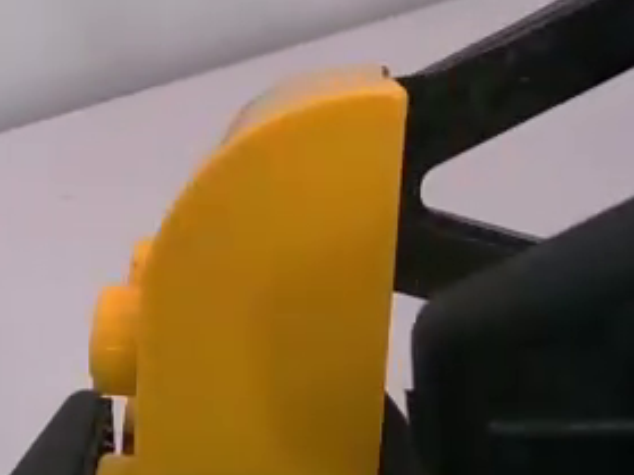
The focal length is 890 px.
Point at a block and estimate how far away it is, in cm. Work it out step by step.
Location: (267, 401)
Edges: (92, 350), (385, 372)
Apparent size = sqrt((385 - 92)^2 + (372 - 350)^2) = 294 px
True size ≈ 2.4 cm
Distance = focal length * true size / apparent size = 890 * 2.4 / 294 = 7.3 cm
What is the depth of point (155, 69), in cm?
50.5
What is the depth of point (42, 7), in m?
0.439
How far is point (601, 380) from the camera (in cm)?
5.1
